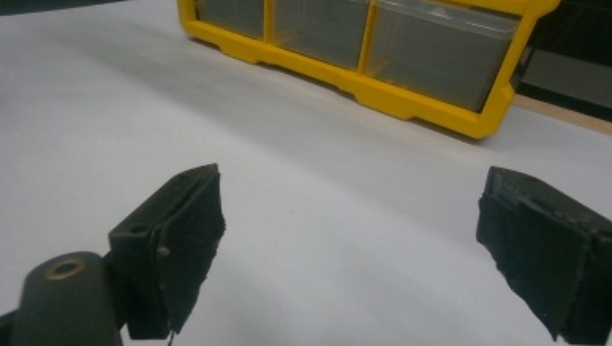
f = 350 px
Which is the closer of the two, the surface at (411,319) or the surface at (442,179)?
Answer:
the surface at (411,319)
Give me the depth of the surface at (370,242). A rough figure will do.
Answer:
203 mm
What's the length of the vector from the surface at (442,179) to the surface at (370,242)? A rough figure will do.
Answer:
91 mm
Find which of the surface at (78,282) and the surface at (113,196) lies farther from the camera.
Answer:
the surface at (113,196)
For this image, determine the depth of the surface at (396,11). A rough figure will do.
Answer:
286 mm
How far is the surface at (434,255) from me, looking through this camera? A rough figure will do.
Answer:
199 mm
